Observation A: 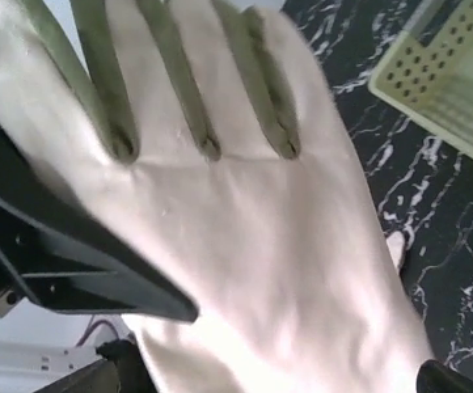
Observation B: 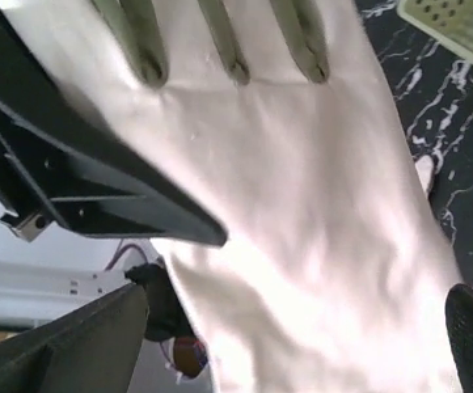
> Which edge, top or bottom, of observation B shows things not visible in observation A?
Bottom
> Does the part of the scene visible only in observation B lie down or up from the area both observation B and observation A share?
Down
